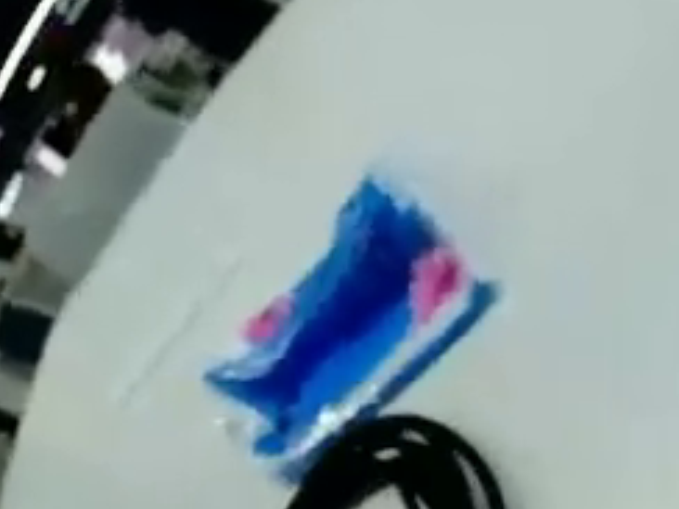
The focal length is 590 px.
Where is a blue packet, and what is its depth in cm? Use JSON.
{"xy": [340, 343], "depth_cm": 25.8}
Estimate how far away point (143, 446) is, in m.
0.425
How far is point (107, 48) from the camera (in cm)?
296.5
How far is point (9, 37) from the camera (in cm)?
435.7
